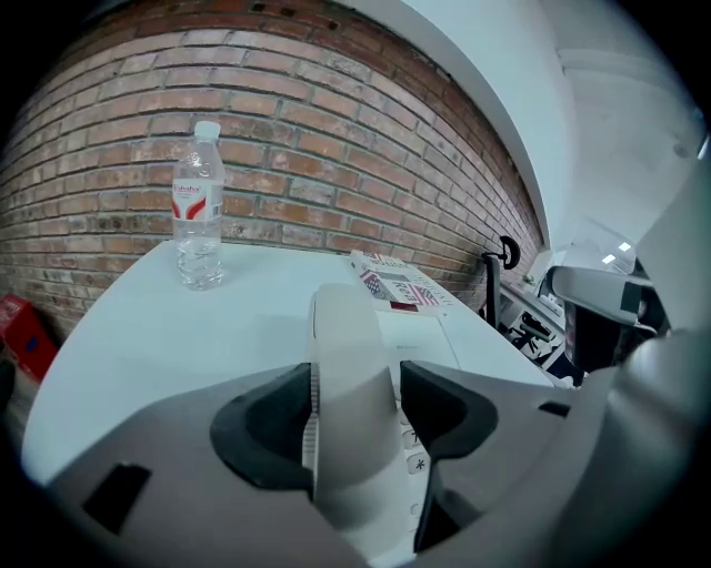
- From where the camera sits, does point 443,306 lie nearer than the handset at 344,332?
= No
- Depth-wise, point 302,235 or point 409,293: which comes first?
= point 409,293
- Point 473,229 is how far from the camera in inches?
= 28.4
